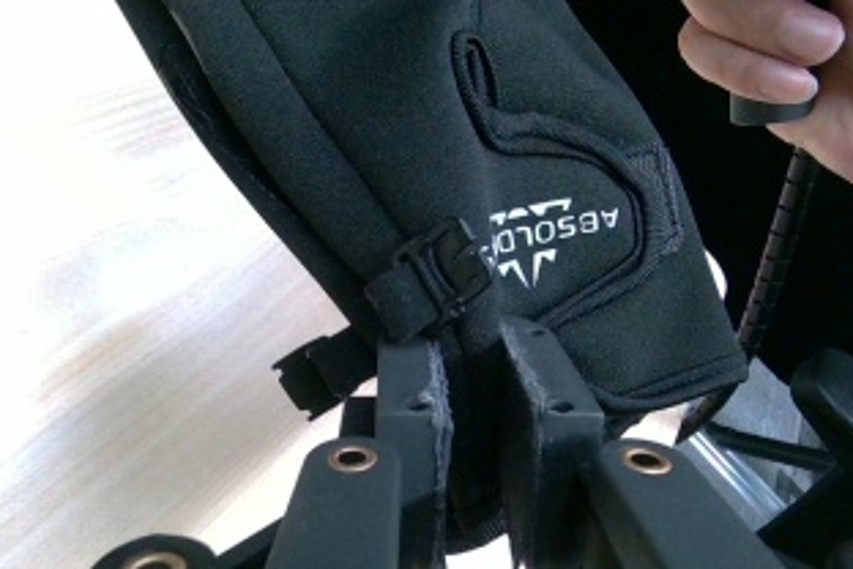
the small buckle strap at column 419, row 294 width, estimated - 19 millimeters
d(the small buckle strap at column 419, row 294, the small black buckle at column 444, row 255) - 7 millimeters
